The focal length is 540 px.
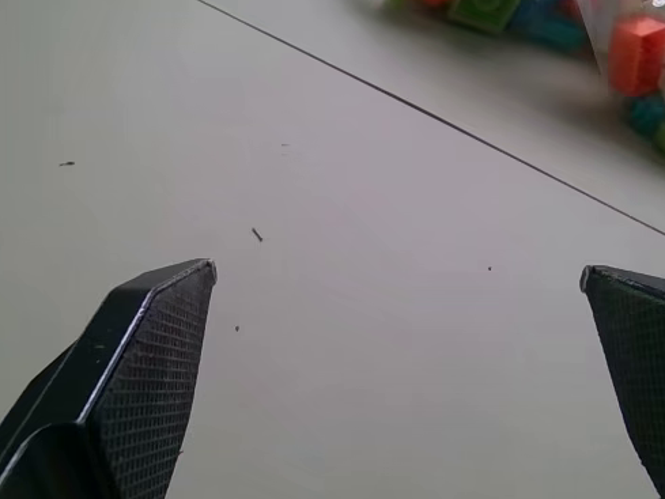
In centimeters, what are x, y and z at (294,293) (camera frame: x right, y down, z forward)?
(-1.1, 1.3, 16.1)

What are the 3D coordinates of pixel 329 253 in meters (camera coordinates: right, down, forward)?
(-0.001, 0.001, 0.176)

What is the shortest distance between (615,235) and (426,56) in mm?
142

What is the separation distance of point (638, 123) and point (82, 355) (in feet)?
1.009

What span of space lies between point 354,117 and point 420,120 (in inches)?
1.32

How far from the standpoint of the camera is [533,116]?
10.87 inches

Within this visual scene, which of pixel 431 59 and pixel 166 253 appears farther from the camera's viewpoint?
pixel 431 59

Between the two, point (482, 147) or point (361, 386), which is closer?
point (361, 386)

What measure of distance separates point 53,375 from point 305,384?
0.082 metres

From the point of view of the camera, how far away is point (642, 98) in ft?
0.944

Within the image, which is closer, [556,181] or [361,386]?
[361,386]

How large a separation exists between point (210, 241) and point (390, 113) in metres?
0.119

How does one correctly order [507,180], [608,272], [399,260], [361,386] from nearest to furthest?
[608,272]
[361,386]
[399,260]
[507,180]

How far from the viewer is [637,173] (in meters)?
0.260

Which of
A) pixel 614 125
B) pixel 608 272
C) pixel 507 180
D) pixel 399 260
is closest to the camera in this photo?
pixel 608 272

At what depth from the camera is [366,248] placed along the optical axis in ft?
0.597

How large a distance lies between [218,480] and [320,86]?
0.606ft

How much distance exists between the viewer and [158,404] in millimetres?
74

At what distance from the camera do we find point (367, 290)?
0.169 m

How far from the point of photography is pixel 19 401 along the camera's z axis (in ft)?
0.202

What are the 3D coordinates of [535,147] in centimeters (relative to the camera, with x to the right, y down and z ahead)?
(9.5, -4.8, 25.4)

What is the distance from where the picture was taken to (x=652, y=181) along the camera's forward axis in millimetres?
258

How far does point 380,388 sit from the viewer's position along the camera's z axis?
0.145 m
